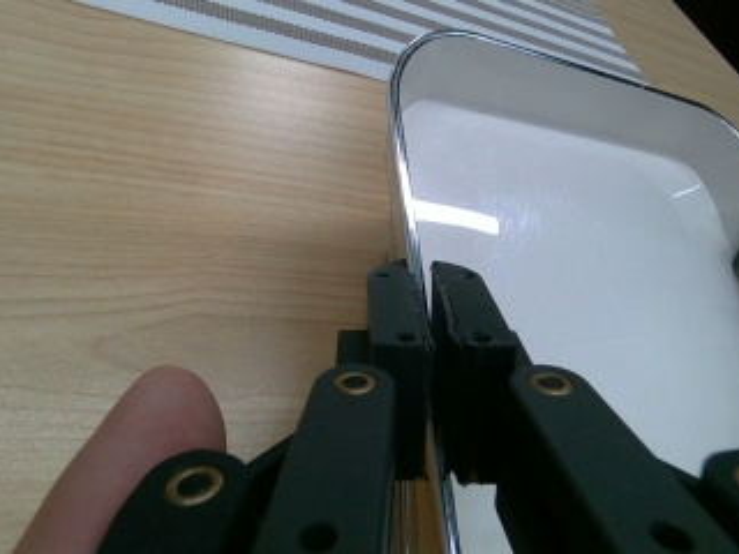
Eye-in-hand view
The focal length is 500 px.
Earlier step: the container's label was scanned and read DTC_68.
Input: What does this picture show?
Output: It shows black gripper jaws positioned around the rim of a white tray on a wooden table, with a striped mat behind it.
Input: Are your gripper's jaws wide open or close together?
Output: They are close together.
Input: I'd like to know which is nearer the camera: the spot at (629, 137) or the spot at (35, 310). Return JSON.
Output: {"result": "spot at (35, 310)"}
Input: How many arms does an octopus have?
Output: Eight arms
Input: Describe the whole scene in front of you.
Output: A white tray with a shiny metallic rim sits on a light wooden surface, and my black gripper jaws are on either side of its left edge. A striped grey and white cloth or mat lies behind it, and a human fingertip shows at the lower left.
Input: Which is farther from the spot the photo was taken from, the spot at (38, 467) or the spot at (333, 322)? Return JSON.
Output: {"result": "spot at (333, 322)"}
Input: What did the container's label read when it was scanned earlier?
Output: DTC_68
Input: Work out how far the tray seen at (583, 264) is from the camera's viewpoint. Report lengths in centimeters. Return JSON.
Output: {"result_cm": 16.4}
